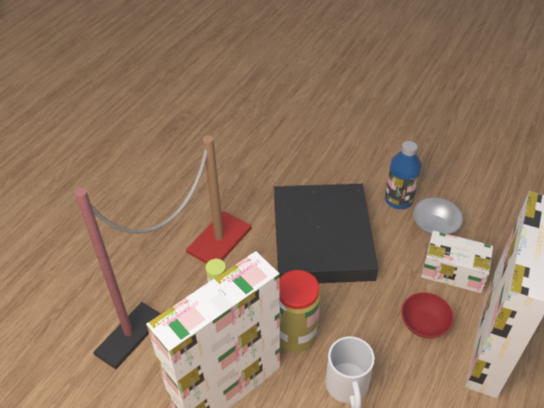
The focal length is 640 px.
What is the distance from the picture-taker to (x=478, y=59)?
173.7 cm

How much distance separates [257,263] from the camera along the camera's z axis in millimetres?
923

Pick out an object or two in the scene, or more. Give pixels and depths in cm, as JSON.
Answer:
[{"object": "box", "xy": [517, 294], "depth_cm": 87.3}, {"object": "bowl", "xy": [437, 216], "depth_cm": 135.1}, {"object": "bottle", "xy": [403, 177], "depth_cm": 129.7}]

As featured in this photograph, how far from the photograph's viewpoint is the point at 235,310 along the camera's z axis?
0.89 m

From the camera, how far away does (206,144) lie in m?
1.11

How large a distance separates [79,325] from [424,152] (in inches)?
33.31

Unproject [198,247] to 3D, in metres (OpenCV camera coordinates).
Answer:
(-0.147, 0.088, 1.288)

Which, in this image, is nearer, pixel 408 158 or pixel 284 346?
pixel 284 346

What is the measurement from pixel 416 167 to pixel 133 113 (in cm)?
72.0

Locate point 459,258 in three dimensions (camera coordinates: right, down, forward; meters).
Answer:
(0.356, 0.104, 1.196)

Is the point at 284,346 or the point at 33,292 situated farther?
the point at 33,292

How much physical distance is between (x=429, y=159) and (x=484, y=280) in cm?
37.7

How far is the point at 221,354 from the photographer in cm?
94.0

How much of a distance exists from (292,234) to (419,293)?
27.4 cm

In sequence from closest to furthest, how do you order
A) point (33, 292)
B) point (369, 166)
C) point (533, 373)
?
point (533, 373), point (33, 292), point (369, 166)

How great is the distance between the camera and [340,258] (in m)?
1.23

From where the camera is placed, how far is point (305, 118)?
157.4 centimetres

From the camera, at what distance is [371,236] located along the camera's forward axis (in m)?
1.27
